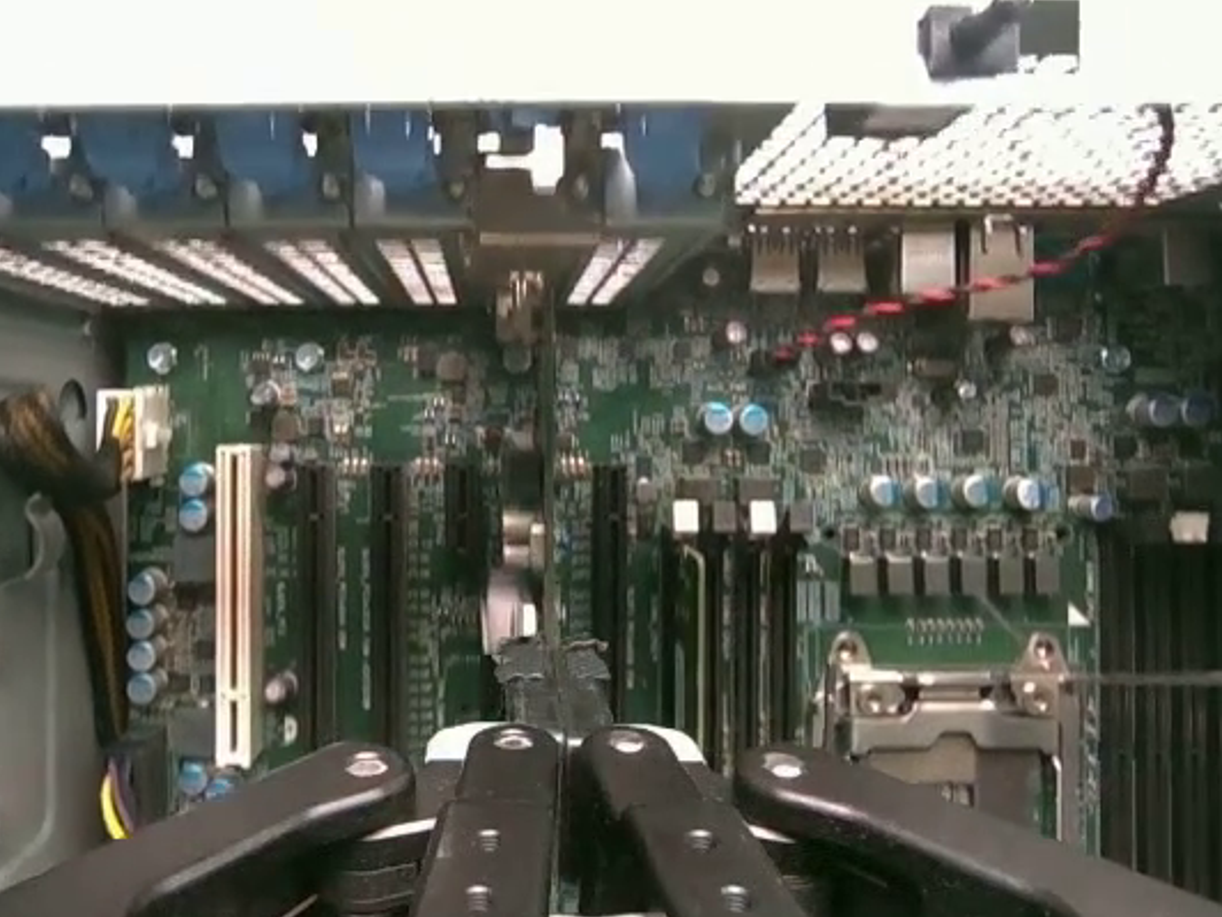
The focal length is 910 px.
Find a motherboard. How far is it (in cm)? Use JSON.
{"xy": [814, 529], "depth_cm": 25.4}
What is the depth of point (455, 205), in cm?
14.8
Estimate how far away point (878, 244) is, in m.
0.243
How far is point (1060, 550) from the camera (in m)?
0.254
